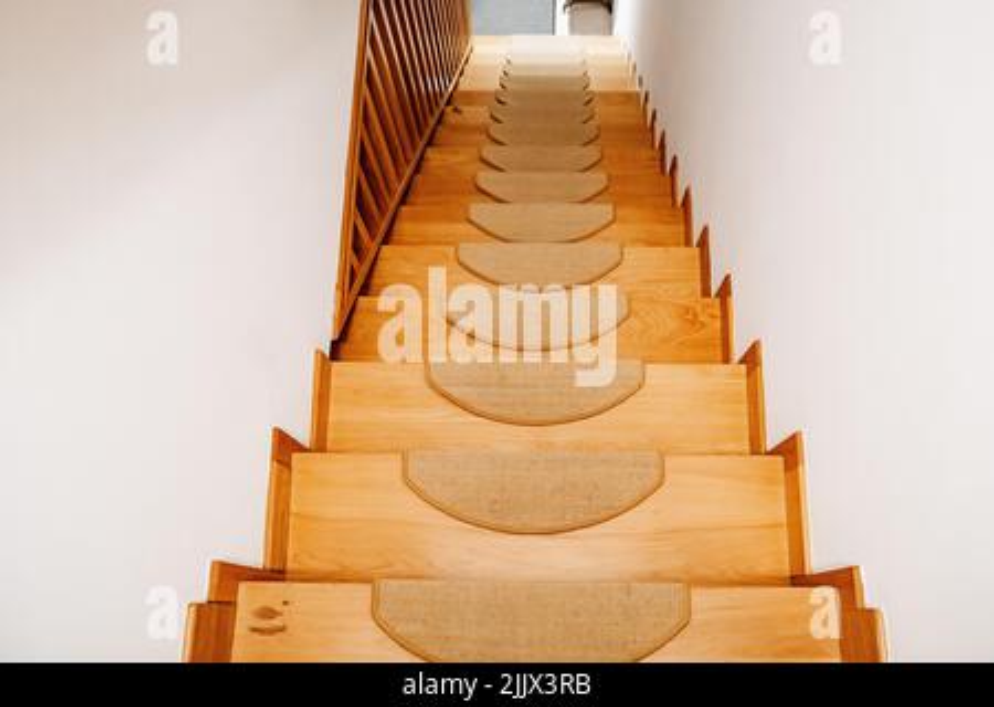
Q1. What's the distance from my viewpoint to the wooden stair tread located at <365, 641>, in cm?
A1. approx. 225 centimeters

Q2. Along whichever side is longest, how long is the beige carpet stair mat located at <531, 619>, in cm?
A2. approx. 57 centimeters

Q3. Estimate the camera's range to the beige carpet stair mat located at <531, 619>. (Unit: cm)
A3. approx. 225 centimeters

